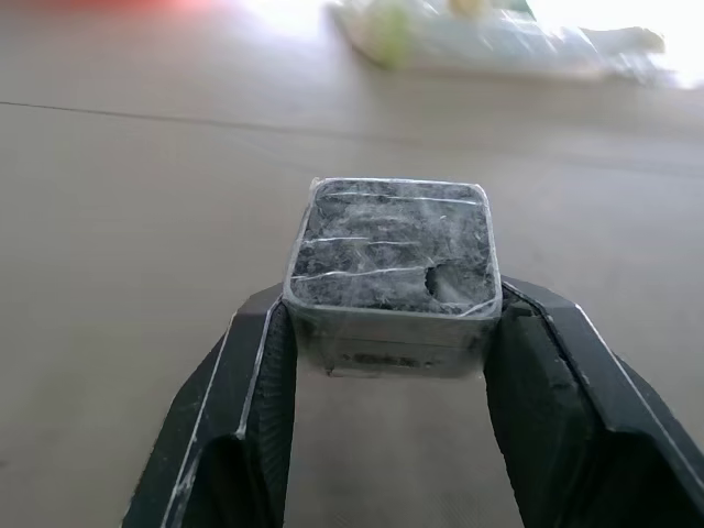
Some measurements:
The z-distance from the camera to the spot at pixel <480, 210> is 0.100 metres.
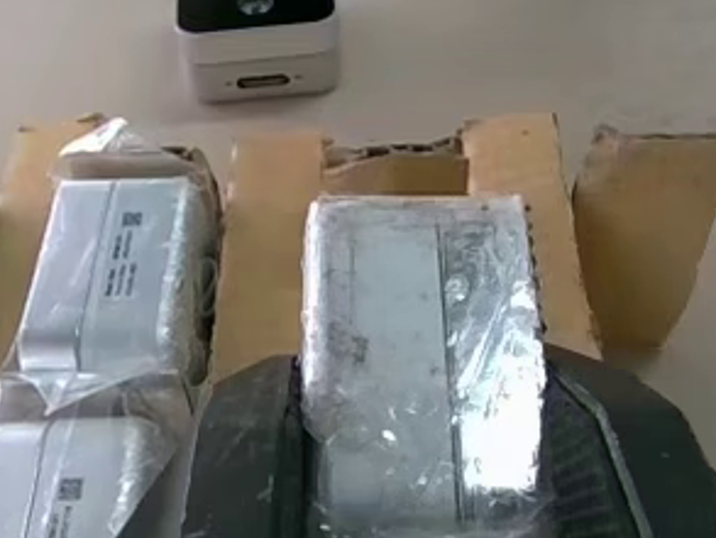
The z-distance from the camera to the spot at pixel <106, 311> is 0.142 metres.
